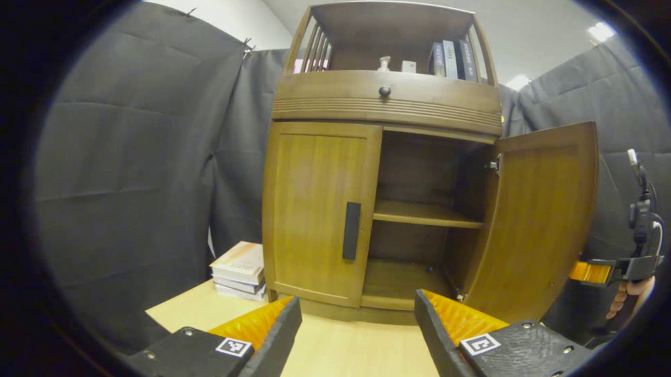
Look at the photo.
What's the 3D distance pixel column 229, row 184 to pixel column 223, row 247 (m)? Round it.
0.42

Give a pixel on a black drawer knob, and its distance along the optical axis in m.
column 384, row 90, 0.45 m

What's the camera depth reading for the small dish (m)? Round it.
not visible

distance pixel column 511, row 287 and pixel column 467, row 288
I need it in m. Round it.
0.20

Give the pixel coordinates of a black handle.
column 350, row 231

